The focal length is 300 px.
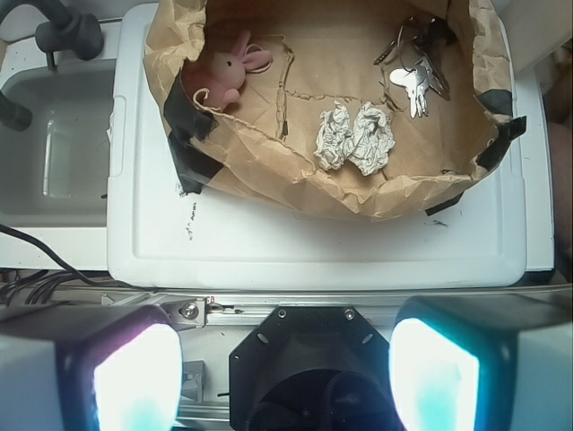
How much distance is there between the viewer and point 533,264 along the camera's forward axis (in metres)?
0.266

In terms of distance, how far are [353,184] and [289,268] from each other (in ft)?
0.318

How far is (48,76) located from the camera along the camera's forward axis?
313 mm

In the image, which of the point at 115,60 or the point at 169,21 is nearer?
the point at 169,21

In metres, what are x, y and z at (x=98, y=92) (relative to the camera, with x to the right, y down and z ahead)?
(-0.200, -0.145, 0.325)

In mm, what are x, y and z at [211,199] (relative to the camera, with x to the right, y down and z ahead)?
(-58, -19, 280)

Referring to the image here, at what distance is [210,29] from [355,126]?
0.168m

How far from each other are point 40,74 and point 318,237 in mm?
359

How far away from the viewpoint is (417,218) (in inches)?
10.74

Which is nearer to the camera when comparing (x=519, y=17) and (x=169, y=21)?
(x=169, y=21)

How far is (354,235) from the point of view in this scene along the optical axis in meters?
0.273

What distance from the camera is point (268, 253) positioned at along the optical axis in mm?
275

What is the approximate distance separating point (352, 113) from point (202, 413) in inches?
12.39

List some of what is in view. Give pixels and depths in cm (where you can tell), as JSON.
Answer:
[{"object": "bin", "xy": [269, 185]}, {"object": "keys", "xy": [413, 83], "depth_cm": 28.1}, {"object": "clear tub", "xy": [54, 153]}]

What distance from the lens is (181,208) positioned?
11.04 inches

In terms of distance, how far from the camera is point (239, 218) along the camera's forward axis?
278mm

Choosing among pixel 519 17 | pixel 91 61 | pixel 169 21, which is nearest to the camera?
pixel 169 21

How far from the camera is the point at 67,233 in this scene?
0.952 feet
